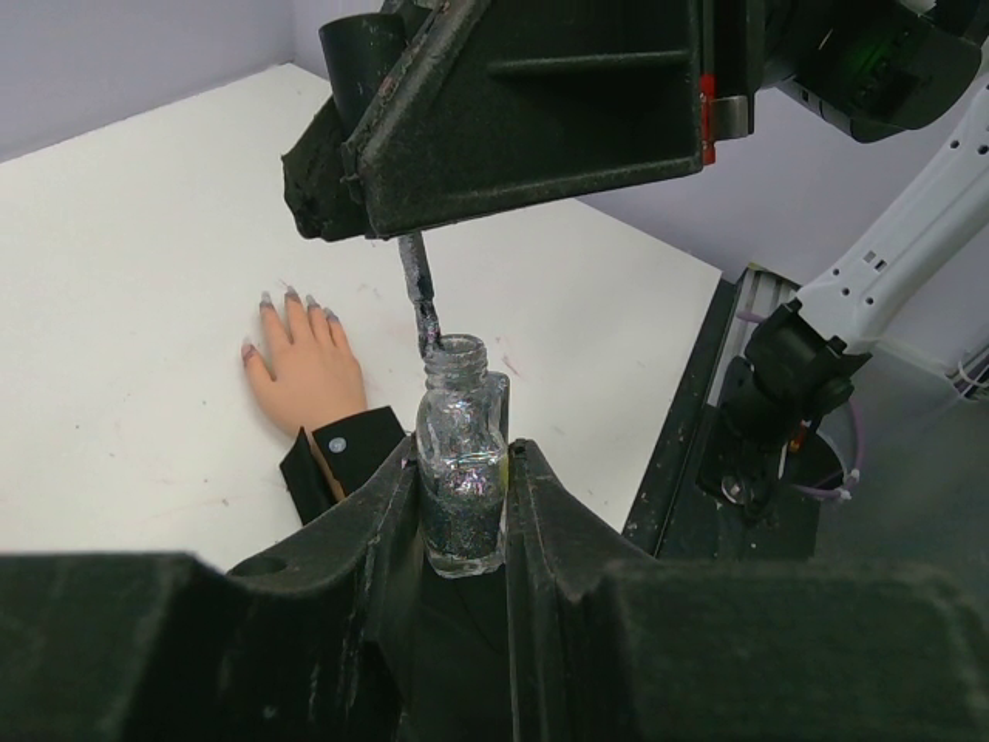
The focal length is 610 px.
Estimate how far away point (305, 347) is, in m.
0.499
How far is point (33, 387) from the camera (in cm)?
45.0
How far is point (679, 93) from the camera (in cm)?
13.0
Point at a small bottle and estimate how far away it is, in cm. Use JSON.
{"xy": [461, 425], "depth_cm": 12.5}
